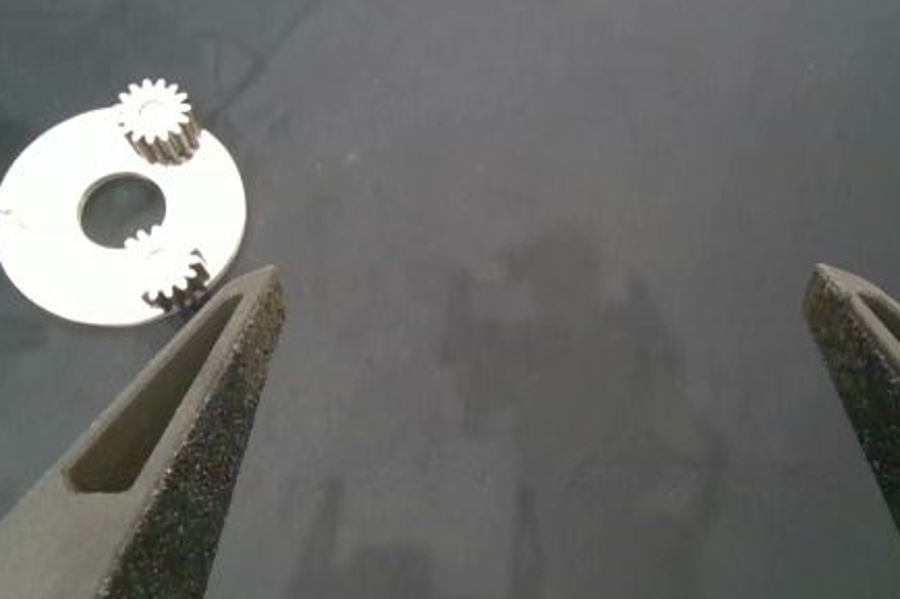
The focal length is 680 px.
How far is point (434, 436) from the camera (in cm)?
38.2
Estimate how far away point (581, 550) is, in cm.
37.3
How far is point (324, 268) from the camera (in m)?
0.402
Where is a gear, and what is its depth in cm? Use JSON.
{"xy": [156, 121], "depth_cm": 38.0}
